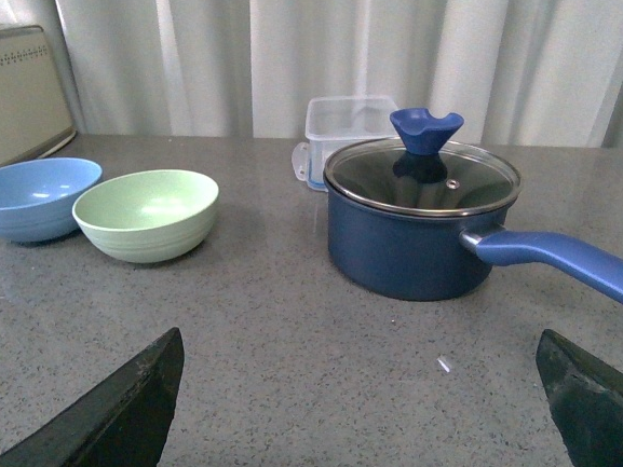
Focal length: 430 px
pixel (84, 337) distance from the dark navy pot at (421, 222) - 274 mm
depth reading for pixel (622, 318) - 344 mm
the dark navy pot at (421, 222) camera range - 321 mm
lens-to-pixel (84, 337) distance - 332 mm
